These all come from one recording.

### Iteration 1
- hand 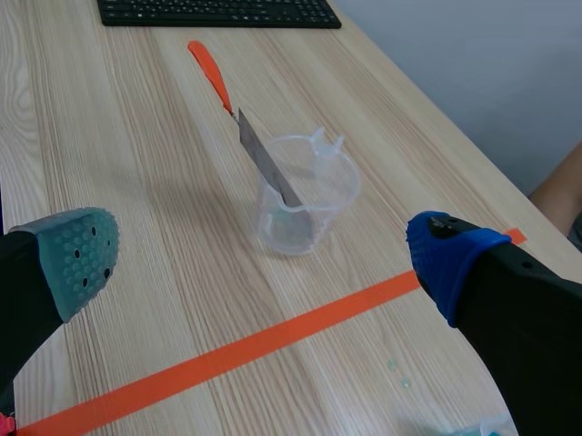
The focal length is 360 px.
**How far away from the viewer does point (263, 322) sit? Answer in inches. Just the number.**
12.2

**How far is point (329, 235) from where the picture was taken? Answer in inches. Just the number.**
15.0

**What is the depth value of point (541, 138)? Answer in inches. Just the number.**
34.1

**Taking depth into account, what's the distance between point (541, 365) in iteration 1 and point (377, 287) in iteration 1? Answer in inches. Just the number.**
11.5

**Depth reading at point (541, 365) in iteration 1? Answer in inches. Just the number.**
2.6


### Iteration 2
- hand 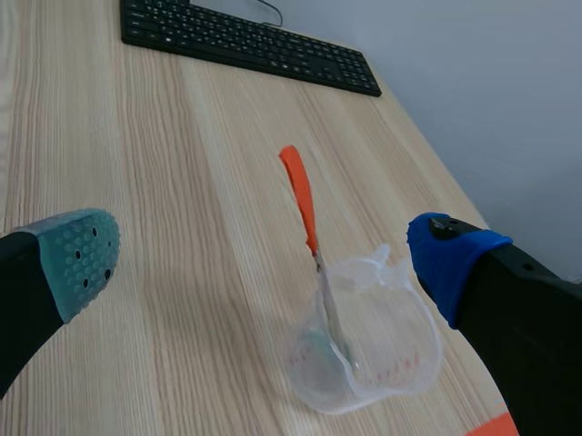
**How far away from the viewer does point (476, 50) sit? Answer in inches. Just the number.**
25.9


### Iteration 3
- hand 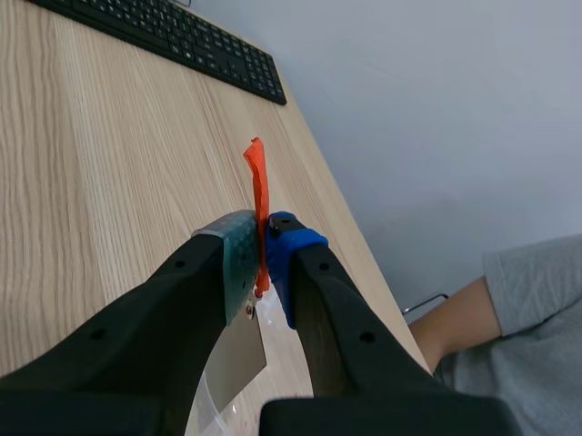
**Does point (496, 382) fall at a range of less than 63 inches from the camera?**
Yes


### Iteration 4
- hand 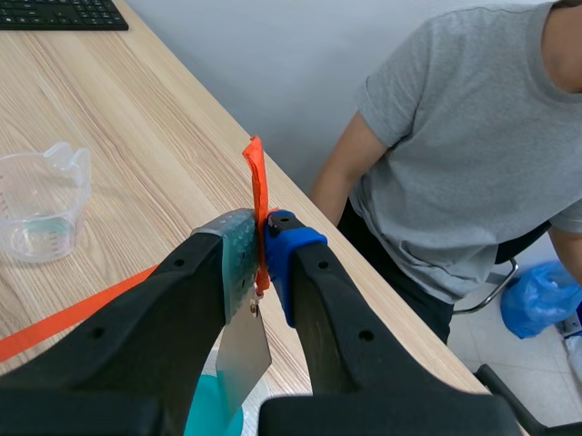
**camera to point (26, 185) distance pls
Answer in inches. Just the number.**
14.5


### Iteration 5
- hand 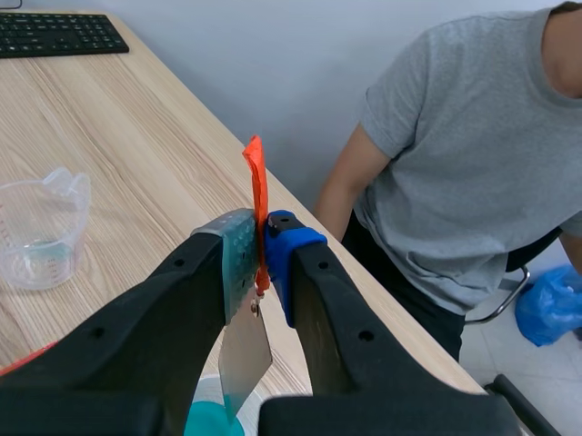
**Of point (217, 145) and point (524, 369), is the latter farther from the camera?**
Yes

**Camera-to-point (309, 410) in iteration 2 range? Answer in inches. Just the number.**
10.3


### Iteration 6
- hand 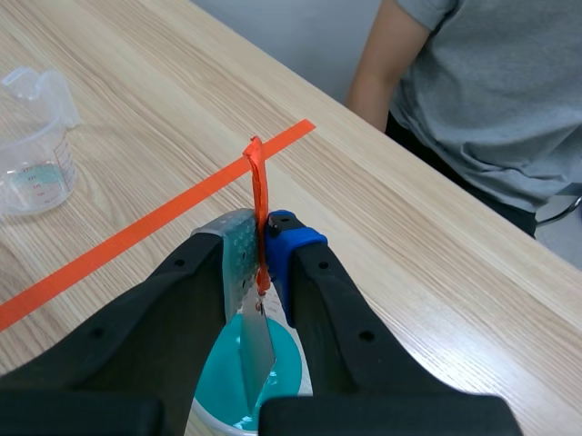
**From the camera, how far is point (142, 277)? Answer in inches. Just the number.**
11.9

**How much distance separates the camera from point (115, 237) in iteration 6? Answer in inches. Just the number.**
12.6

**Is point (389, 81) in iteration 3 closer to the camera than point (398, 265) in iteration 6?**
No

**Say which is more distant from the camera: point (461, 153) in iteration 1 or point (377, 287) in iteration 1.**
point (461, 153) in iteration 1

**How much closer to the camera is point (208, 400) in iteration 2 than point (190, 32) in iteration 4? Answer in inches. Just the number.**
23.2

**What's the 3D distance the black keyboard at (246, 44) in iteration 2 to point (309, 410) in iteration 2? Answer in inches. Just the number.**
19.0

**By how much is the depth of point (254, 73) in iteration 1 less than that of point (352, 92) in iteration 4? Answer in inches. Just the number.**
16.7

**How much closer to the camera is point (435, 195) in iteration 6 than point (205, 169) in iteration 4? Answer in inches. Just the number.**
5.2

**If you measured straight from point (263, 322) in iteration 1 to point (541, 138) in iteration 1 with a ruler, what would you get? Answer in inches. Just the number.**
35.0

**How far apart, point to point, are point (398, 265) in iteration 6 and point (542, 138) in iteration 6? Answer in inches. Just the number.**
16.6

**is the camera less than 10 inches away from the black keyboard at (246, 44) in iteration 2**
No

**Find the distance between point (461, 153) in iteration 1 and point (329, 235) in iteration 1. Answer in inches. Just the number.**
10.9

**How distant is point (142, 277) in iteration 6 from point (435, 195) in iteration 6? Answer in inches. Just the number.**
12.7

